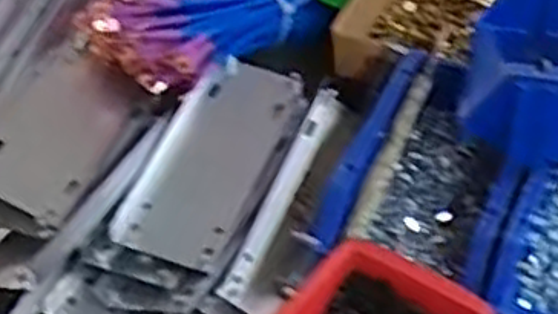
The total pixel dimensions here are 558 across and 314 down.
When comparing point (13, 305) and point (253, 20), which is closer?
point (13, 305)

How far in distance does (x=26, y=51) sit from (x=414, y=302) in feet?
1.175

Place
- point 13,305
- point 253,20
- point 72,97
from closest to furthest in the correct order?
point 13,305
point 72,97
point 253,20

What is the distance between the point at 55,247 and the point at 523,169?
0.262 metres

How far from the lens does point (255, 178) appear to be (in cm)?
59.7

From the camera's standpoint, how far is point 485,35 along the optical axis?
58.2cm

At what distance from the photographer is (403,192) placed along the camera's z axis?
0.599 meters

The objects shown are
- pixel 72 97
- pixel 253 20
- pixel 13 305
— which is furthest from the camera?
pixel 253 20

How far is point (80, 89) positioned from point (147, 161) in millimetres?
69

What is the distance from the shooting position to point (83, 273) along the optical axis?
563 mm

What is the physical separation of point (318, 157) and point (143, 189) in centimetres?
12.5

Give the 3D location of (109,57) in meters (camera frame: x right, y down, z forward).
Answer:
(-0.113, -0.066, 0.641)

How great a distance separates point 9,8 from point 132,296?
0.282 m

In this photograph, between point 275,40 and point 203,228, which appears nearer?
point 203,228

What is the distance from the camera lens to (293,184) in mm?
590

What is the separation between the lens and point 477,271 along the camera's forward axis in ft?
1.692

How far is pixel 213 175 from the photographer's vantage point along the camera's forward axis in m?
0.593

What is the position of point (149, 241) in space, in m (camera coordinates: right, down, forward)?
(-0.076, 0.049, 0.557)

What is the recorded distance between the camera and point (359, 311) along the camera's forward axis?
21.13 inches

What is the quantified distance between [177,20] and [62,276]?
0.652ft

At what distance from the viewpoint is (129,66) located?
2.060ft

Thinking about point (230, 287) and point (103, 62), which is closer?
point (230, 287)

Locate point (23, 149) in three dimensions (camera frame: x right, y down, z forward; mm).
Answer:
(-145, -4, 548)
